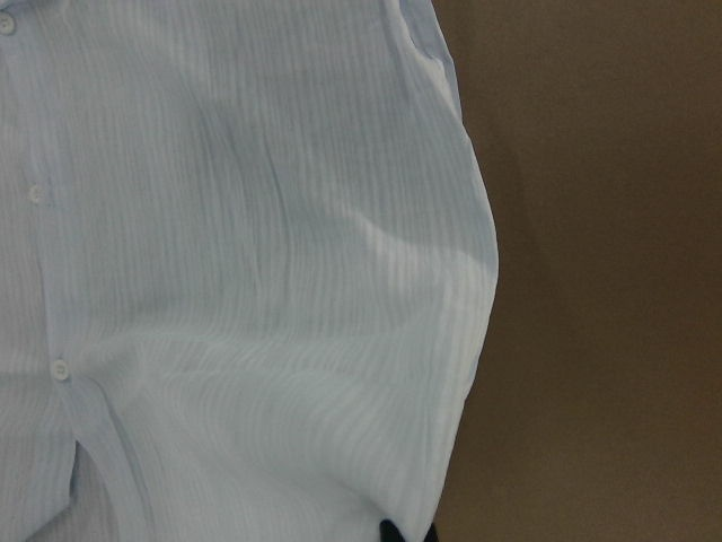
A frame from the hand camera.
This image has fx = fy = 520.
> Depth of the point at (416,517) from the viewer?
172 mm.
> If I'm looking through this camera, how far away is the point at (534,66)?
266 mm.
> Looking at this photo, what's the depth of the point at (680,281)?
250 mm.
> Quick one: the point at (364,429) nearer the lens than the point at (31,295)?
Yes.
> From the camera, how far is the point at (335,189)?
279 mm.
